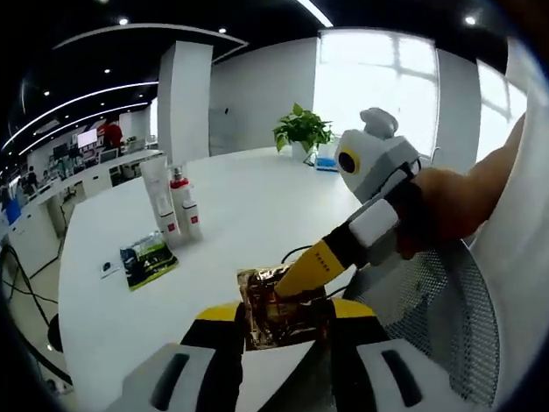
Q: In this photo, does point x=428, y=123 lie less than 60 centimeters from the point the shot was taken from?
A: no
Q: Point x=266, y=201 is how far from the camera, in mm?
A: 568 millimeters
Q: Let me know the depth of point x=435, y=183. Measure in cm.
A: 10.7 centimeters
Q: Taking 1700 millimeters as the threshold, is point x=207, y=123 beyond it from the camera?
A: yes
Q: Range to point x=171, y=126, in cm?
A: 216.5 centimeters
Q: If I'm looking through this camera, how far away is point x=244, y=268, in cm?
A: 30.8 centimeters
